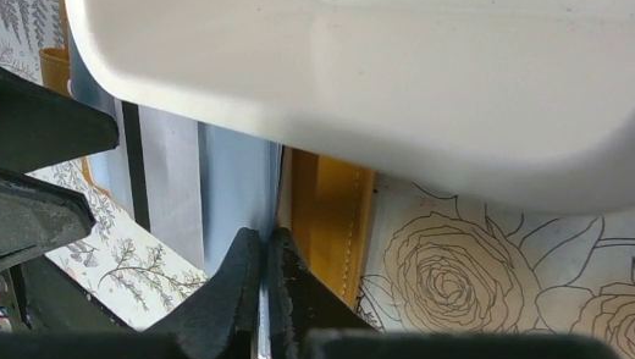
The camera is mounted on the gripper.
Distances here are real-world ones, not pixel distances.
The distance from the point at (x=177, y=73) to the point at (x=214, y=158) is 7 cm.
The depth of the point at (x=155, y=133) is 18 cm.
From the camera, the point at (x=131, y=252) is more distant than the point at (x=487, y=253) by 12 cm.
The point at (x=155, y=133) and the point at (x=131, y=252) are 9 cm apart.
